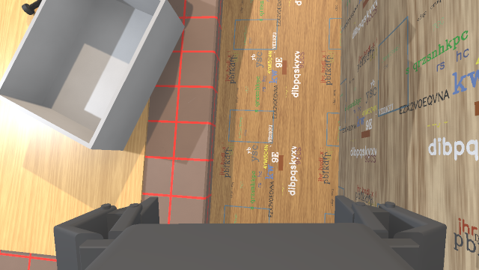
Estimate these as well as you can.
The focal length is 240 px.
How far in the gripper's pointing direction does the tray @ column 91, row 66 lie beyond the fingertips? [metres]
0.13 m
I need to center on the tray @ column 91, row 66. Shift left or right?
left
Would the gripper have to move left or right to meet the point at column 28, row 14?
left
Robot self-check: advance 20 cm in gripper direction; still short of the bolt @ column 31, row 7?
nope
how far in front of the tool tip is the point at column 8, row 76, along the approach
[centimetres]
9 cm
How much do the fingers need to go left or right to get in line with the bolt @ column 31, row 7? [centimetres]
left 25 cm
